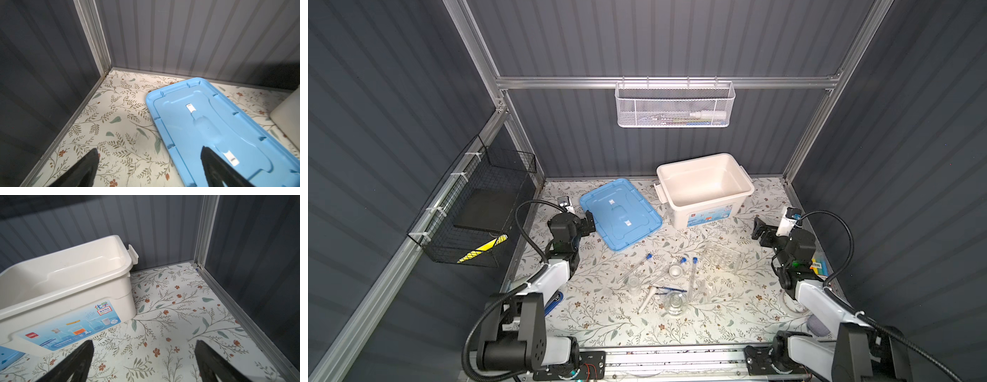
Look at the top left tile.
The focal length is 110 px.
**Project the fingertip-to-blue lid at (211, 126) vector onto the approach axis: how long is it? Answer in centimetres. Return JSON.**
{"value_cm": 15.2}

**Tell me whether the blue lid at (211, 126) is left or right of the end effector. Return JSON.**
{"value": "right"}

